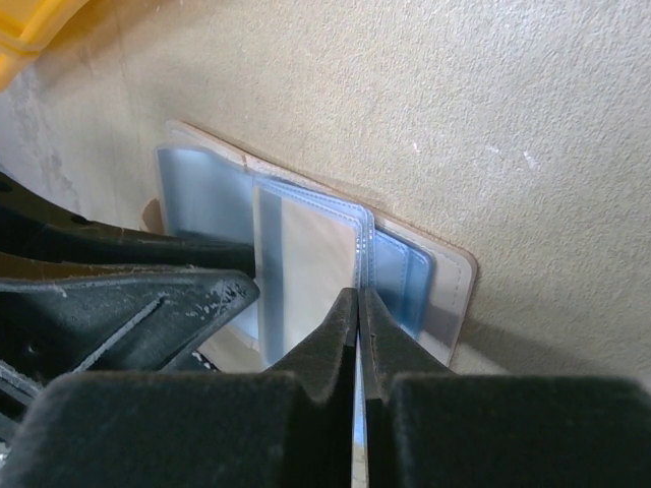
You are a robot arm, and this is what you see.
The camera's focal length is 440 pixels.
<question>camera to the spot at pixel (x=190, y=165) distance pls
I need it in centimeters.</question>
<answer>Looks like 21.3 centimeters.</answer>
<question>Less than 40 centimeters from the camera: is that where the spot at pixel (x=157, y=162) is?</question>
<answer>Yes.</answer>
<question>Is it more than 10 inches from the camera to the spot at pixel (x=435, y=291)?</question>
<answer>No.</answer>
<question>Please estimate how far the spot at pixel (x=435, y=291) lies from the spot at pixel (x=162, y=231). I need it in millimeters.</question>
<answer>It comes to 174 millimeters.</answer>
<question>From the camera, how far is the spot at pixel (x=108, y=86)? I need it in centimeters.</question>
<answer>The depth is 25.6 centimeters.</answer>
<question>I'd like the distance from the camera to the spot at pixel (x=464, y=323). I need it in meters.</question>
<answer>About 0.135 meters from the camera.</answer>
